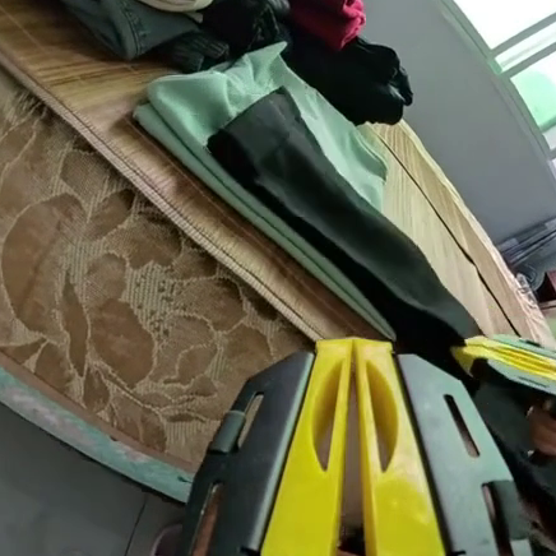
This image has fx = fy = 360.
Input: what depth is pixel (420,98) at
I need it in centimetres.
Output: 237.0 centimetres
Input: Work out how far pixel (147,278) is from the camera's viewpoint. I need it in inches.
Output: 10.2 inches
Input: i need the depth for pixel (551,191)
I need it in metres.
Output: 2.480 metres
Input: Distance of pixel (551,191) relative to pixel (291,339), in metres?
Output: 3.263 metres
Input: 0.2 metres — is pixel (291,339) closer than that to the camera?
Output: No
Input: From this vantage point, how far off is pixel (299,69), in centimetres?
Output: 78.0 centimetres
